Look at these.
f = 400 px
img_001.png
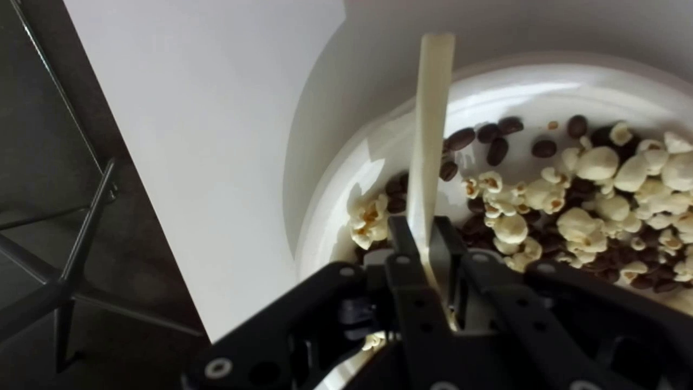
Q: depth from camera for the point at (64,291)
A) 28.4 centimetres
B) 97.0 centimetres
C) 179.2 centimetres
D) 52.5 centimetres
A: B
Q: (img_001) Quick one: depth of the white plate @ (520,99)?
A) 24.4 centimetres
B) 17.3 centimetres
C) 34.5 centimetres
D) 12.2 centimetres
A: B
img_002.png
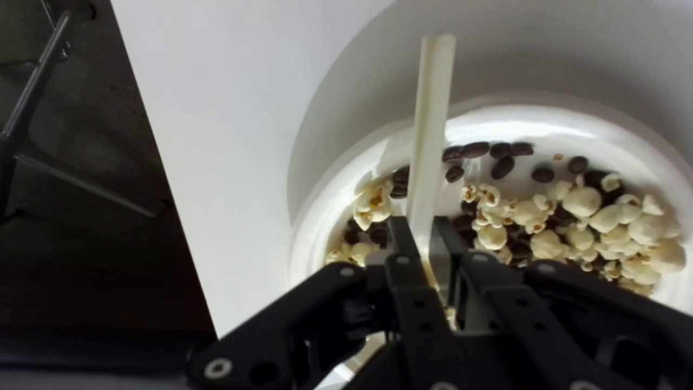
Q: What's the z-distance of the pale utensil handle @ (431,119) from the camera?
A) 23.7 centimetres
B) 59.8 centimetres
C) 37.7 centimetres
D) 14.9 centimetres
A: D
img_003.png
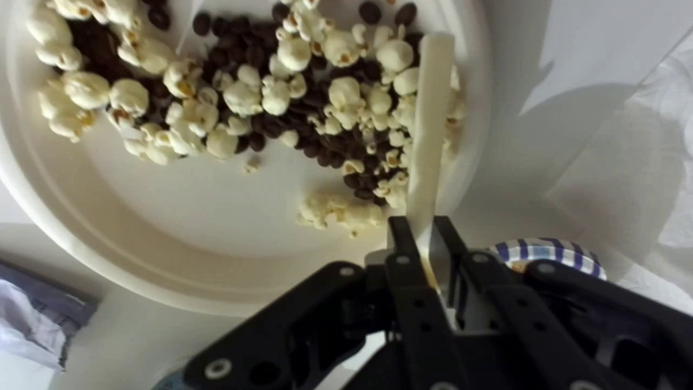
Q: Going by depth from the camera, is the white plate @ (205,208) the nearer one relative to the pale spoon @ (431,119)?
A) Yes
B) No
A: B
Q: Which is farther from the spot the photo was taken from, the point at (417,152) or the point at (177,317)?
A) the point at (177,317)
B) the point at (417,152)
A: A
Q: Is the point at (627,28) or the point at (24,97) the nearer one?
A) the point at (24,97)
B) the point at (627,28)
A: A
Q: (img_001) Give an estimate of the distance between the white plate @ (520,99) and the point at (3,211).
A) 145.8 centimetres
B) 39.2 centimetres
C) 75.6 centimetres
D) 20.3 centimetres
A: A
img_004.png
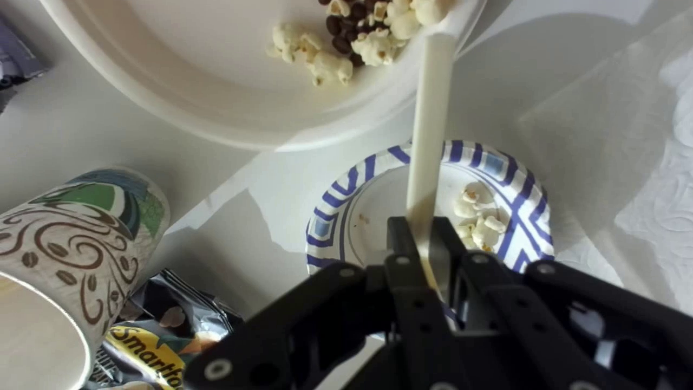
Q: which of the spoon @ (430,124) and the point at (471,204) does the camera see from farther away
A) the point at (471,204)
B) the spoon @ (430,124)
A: A
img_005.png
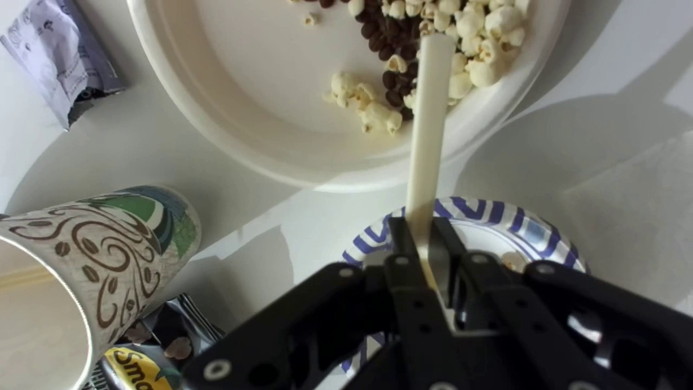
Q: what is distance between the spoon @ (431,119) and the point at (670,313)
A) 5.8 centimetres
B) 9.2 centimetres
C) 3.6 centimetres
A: B
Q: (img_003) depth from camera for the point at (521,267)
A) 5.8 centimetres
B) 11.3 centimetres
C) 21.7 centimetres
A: C
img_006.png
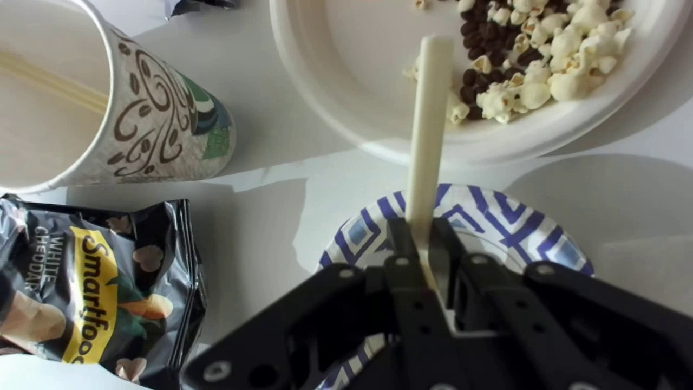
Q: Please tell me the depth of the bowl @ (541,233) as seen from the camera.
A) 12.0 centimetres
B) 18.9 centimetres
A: B
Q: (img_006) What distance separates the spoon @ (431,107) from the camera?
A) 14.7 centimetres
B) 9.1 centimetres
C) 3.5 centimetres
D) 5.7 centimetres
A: A
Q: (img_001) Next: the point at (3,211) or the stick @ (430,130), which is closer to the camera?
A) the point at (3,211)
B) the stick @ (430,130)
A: B
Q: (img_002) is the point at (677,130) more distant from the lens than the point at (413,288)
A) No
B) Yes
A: B
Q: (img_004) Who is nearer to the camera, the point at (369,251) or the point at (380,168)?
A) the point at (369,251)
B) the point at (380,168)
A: B
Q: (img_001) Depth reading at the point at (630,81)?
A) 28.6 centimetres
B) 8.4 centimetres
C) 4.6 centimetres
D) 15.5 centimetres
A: D
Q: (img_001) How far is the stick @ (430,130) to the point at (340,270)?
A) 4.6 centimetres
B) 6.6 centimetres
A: B
